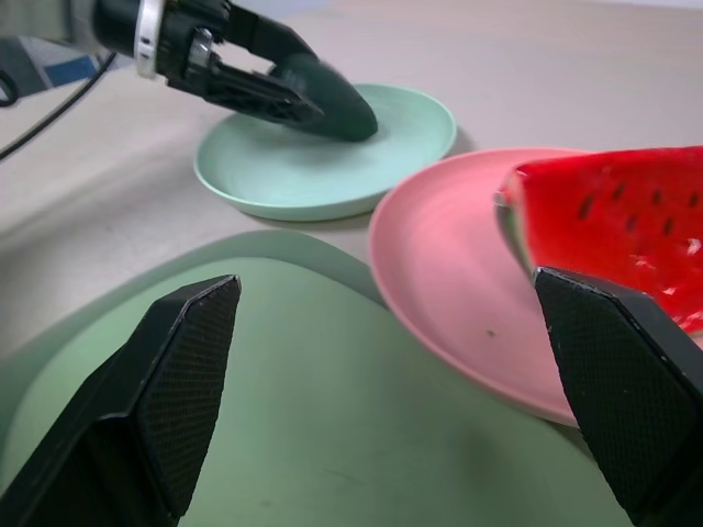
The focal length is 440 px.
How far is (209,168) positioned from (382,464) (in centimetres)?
25.5

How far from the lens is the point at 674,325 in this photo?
6.8cm

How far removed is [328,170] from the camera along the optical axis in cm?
31.7

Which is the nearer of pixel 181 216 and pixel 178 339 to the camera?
pixel 178 339

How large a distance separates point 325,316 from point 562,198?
117 millimetres

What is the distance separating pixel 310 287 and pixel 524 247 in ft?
0.357

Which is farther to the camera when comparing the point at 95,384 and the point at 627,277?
the point at 627,277

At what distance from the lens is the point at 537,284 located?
0.100 meters

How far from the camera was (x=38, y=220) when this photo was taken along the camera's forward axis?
32.6 centimetres

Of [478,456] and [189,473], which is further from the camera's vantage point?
[478,456]

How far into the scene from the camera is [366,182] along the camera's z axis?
29.7 cm

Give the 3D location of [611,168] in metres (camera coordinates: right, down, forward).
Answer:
(0.101, -0.036, 0.163)

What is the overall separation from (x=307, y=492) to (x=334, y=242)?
0.139 metres

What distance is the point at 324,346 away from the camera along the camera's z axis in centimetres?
20.1

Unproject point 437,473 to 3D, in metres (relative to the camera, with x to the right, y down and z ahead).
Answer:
(0.033, 0.076, 0.155)

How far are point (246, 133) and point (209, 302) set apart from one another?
0.320 metres

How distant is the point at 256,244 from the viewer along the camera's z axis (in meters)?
0.266

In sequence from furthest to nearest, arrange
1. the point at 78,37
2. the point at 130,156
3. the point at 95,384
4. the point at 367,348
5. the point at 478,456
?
the point at 130,156
the point at 78,37
the point at 367,348
the point at 478,456
the point at 95,384

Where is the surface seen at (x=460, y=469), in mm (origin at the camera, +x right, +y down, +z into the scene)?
(41, 74, 154)

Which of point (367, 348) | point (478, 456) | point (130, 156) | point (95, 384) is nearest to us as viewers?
point (95, 384)

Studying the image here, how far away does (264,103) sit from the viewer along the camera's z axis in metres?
0.291

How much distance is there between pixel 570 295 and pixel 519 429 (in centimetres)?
9.5

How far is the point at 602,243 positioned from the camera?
0.554 feet
